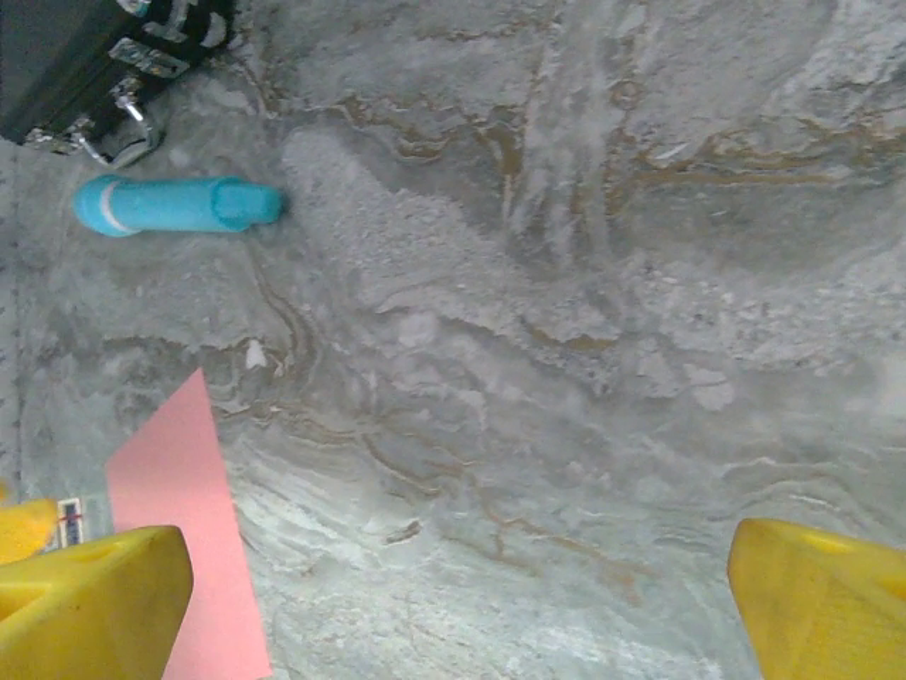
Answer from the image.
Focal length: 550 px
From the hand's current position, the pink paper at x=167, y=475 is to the left.
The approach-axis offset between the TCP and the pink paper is 25.6 cm.
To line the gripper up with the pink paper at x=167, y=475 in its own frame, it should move 21.2 cm to the left and 19.1 cm down.
